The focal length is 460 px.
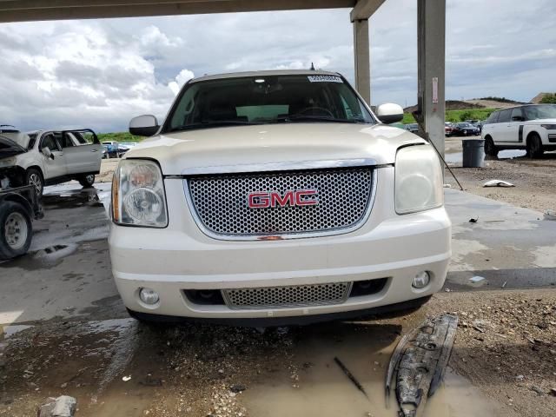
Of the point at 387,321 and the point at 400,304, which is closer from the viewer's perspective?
the point at 400,304

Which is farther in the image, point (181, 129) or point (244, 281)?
point (181, 129)

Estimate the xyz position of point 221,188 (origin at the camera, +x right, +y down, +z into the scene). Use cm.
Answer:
(-28, -10, 226)

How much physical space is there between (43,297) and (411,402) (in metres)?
3.14

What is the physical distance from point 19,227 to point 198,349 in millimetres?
3793

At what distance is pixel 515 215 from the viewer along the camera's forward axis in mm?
5816

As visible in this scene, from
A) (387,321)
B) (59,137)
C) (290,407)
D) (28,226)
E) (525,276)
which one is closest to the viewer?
(290,407)

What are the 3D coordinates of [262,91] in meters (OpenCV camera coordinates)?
(-0.13, -0.99, 3.86)

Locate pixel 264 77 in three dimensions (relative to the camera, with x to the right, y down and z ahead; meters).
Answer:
(-0.12, -1.14, 3.98)

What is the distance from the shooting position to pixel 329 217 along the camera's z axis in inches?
89.3

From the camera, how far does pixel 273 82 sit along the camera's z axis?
3924 millimetres

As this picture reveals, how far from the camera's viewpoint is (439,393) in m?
2.20

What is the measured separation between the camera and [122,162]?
8.14 ft

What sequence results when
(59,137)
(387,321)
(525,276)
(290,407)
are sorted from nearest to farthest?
(290,407) → (387,321) → (525,276) → (59,137)

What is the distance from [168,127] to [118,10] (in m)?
10.8

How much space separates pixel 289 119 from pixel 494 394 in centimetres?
221

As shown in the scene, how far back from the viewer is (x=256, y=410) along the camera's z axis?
2146 mm

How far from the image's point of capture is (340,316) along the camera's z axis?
236cm

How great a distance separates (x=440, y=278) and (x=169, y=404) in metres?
1.52

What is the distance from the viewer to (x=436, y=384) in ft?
7.43

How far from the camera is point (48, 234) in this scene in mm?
6707

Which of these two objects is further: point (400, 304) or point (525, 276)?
point (525, 276)

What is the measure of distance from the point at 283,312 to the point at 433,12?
801cm
